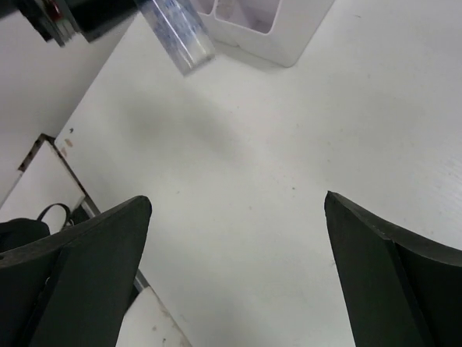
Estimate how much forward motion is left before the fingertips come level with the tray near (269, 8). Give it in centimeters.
29.8 cm ahead.

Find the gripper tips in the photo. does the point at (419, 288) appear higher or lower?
The point at (419, 288) is lower in the photo.

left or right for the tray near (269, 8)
Right for the tray near (269, 8).

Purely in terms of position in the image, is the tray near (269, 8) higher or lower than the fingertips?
The tray near (269, 8) is higher in the image.

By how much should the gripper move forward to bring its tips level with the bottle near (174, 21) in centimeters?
Roughly 12.6 cm.

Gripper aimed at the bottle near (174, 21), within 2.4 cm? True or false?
False.

